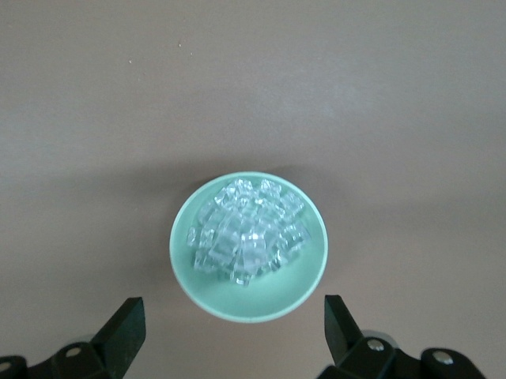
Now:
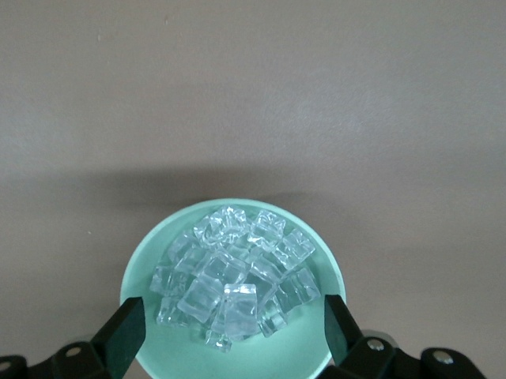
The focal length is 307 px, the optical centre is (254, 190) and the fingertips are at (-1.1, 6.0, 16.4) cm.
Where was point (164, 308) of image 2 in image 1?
[198, 258]
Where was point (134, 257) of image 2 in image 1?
[175, 222]
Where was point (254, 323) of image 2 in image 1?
[265, 260]
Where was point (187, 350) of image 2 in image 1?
[218, 286]
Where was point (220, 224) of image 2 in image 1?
[234, 192]
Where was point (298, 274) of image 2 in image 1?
[294, 225]
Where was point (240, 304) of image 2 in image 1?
[253, 247]
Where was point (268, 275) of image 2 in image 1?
[272, 227]
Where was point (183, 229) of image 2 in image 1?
[207, 199]
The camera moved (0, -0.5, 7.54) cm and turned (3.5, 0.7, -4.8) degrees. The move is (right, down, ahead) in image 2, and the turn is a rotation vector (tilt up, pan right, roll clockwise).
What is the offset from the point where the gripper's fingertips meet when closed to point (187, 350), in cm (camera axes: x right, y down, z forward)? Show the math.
Match in image 1: (218, 286)
Lens distortion: small
With the camera's turn undone = (218, 286) rotated by (-3.5, -0.7, 4.8) degrees = (205, 304)
Shift in y = 304 - 350 = -46 px
Pixels from centre = 304 - 190 = 114 px
Depth = (focal length × move down - pixels from centre × move ahead) / shift = (307 × (-0.5) - 114 × 7.54) / (-46) = (-153.5 - 859.56) / (-46) = -1013.06 / (-46) = 22.0 cm
Right of the camera ≈ -4.9 cm
Down from the camera ≈ 11.6 cm
From the fingertips = (right, down, depth) - fingertips = (-4.9, 11.6, 22.0) - (-1.1, 6.0, 16.4) = (-3.8, 5.6, 5.6) cm
Between the fingers? no
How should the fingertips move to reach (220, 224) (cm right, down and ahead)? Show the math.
Match in image 1: (234, 192)
Lens distortion: small, but there's too little parallax to triangulate reliably
Estimated depth ≈ 20.2 cm
Right of the camera = (x - centre x) × depth / focal length = (220 - 254) × 20.2 / 307 = -2.2 cm
Down from the camera = (y - centre y) × depth / focal length = (224 - 190) × 20.2 / 307 = 2.2 cm
From the fingertips = (right, down, depth) - fingertips = (-2.2, 2.2, 20.2) - (-1.1, 6.0, 16.4) = (-1.1, -3.8, 3.8) cm
Between the fingers? no
